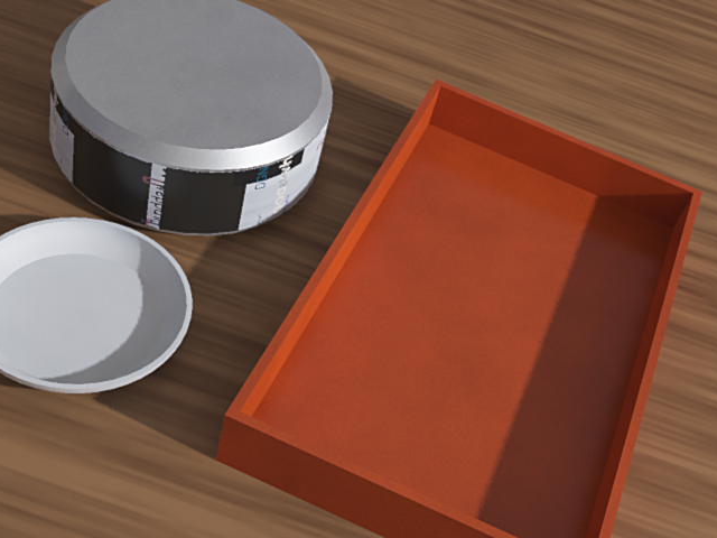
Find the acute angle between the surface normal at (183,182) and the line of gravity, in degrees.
~90 degrees
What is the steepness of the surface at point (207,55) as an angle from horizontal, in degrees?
~0 degrees
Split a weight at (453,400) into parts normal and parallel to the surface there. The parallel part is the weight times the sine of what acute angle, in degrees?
~0 degrees
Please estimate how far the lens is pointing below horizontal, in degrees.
~45 degrees
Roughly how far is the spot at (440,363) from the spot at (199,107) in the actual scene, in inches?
~4 inches
